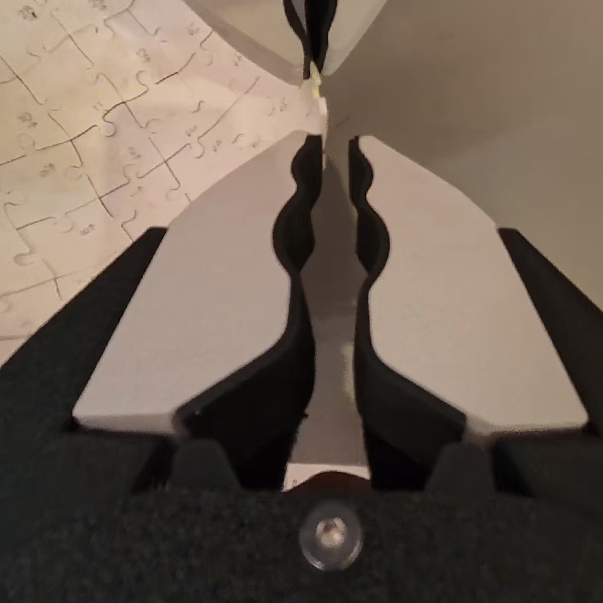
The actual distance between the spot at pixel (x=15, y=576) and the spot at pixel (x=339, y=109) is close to 17.9 cm.
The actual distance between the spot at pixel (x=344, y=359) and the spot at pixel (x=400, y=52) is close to 12.6 cm.
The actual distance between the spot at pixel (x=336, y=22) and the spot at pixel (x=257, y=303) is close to 7.1 cm.
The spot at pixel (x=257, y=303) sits 8.1 cm from the camera.
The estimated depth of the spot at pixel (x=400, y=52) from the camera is 19.0 cm.
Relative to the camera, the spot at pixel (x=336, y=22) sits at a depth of 10.6 cm.
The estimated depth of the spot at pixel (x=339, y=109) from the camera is 19.5 cm.
